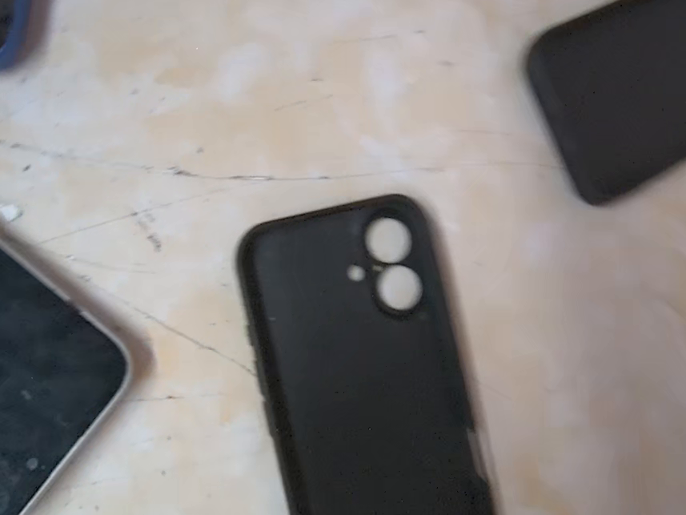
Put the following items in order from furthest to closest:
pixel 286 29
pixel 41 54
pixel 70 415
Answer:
pixel 286 29, pixel 41 54, pixel 70 415

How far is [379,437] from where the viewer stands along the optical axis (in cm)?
19.8

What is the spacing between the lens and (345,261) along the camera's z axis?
204 millimetres

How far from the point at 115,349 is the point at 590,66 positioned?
0.22 metres

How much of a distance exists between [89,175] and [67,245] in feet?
0.08

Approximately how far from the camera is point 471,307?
21.5 cm

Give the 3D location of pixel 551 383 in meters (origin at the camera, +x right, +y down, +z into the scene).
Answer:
(0.086, 0.049, 0.218)

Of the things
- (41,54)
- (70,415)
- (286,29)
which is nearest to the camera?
(70,415)

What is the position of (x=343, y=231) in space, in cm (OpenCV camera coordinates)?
(0.0, -0.9, 20.5)

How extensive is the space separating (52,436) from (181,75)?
4.91 inches

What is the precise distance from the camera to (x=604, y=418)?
8.70 inches

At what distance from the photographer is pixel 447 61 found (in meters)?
0.23

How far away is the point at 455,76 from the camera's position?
0.23 metres

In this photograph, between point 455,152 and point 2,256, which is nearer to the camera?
point 2,256

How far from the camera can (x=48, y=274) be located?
0.600ft

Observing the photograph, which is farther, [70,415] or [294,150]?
[294,150]

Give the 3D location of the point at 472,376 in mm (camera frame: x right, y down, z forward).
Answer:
(51, 44, 211)

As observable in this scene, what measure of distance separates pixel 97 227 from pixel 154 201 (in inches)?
0.84

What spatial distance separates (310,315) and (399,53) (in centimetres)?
10.6

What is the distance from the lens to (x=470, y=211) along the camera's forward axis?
0.723 ft

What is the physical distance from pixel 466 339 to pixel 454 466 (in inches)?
1.80

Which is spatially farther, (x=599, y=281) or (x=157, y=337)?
(x=599, y=281)

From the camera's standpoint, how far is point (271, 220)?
197mm
